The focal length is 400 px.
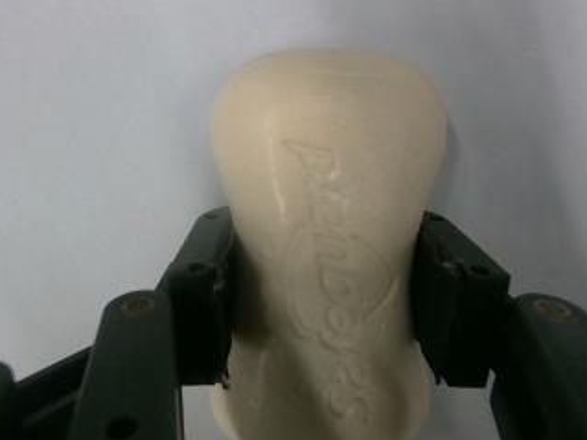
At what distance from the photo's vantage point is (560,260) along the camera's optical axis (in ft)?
0.375

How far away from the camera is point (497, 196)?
0.365 ft

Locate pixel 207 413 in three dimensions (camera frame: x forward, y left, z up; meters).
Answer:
(0.118, 0.026, -0.058)

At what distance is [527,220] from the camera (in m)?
0.112

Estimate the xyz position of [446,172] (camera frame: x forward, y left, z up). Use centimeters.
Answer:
(11.0, -4.1, 1.3)

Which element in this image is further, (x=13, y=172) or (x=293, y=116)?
(x=13, y=172)

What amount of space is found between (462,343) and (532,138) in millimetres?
67

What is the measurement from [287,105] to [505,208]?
0.249ft

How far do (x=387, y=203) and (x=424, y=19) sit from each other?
62 mm

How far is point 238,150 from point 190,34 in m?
0.051

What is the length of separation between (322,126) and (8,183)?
9.7 centimetres

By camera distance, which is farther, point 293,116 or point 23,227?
point 23,227

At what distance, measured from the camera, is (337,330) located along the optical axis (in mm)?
70

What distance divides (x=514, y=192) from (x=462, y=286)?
0.186 feet

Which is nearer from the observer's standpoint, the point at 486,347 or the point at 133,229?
the point at 486,347

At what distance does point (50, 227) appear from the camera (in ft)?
0.370

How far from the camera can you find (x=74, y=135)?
0.356 ft

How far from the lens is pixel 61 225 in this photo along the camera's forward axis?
0.369 ft

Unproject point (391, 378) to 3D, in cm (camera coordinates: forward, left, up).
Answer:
(7.5, -1.8, -2.9)

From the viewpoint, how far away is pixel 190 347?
0.069 metres

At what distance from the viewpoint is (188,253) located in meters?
0.074
